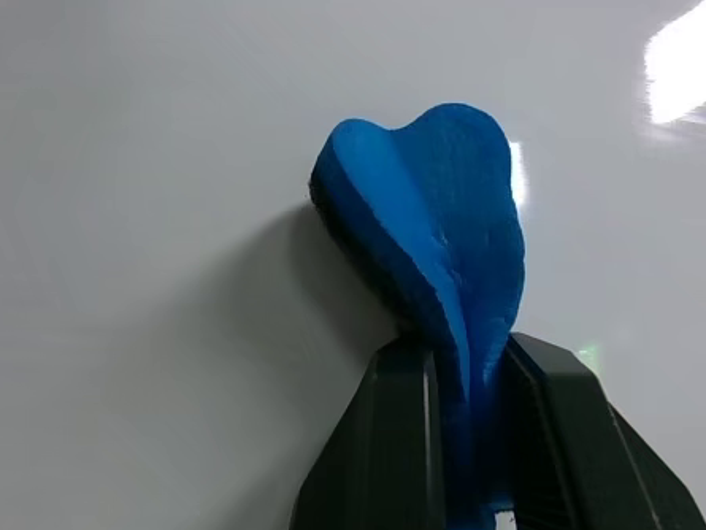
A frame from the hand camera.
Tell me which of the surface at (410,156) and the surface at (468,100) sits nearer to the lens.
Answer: The surface at (410,156)
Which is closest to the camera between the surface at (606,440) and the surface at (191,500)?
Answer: The surface at (606,440)
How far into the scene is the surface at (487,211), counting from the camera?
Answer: 10.1 cm
